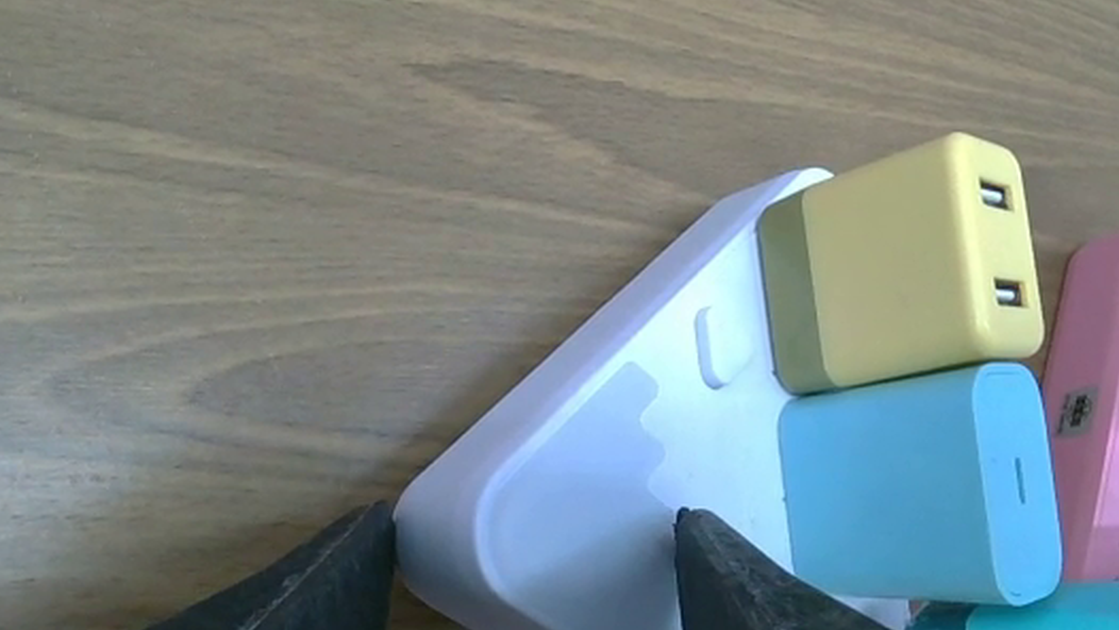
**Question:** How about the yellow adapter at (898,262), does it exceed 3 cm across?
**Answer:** yes

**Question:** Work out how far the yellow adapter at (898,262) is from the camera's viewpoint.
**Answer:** 150 mm

